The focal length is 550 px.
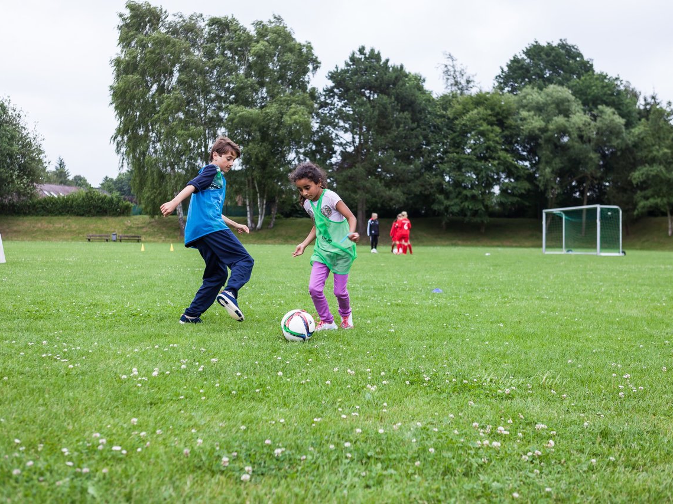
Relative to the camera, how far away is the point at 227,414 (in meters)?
3.48

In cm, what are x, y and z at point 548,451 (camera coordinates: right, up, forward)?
(121, -114, 314)

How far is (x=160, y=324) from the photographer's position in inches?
265

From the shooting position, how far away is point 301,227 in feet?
171

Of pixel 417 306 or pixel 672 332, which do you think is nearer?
pixel 672 332

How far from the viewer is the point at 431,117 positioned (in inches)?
2107

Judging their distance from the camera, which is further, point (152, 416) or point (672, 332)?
point (672, 332)

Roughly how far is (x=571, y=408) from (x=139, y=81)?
152 ft

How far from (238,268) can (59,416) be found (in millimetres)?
3706

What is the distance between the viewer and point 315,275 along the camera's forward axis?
6.75 metres

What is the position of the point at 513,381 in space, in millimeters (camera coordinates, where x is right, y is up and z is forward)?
(1458, -1067, 4520)

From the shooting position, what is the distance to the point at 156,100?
44.9 metres

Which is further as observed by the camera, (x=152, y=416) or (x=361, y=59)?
(x=361, y=59)

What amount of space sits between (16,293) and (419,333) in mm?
6773

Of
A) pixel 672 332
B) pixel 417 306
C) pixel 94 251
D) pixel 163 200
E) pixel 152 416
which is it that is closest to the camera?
pixel 152 416

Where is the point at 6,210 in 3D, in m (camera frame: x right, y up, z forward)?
(-32.21, 4.06, 52.88)

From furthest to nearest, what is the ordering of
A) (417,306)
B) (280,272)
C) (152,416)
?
(280,272) > (417,306) > (152,416)

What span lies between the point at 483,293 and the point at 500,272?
549 cm

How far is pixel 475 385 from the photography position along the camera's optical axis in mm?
4375

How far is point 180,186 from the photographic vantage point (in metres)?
43.3

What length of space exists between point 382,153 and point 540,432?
155 ft

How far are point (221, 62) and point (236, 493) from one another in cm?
4776

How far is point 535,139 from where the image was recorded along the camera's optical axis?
5534 cm
